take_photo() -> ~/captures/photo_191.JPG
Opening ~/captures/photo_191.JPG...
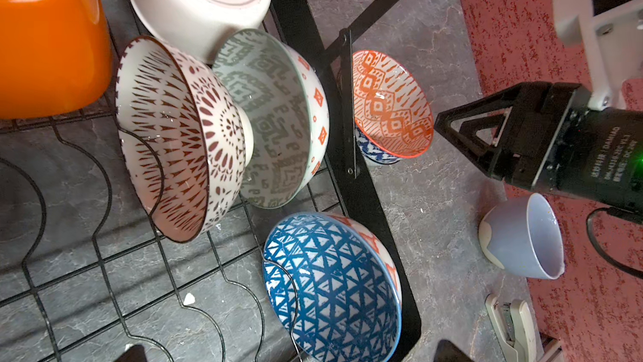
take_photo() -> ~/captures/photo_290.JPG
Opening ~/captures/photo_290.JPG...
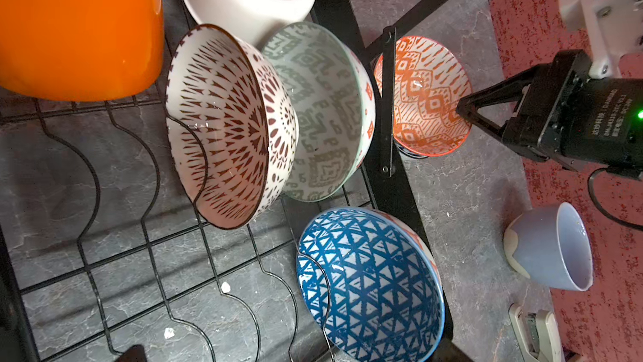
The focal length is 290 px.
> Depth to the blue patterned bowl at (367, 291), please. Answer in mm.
237 mm from the camera.
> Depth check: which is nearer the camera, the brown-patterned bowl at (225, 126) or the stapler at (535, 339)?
It's the brown-patterned bowl.
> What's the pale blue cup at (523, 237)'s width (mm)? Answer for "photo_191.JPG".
127 mm wide.
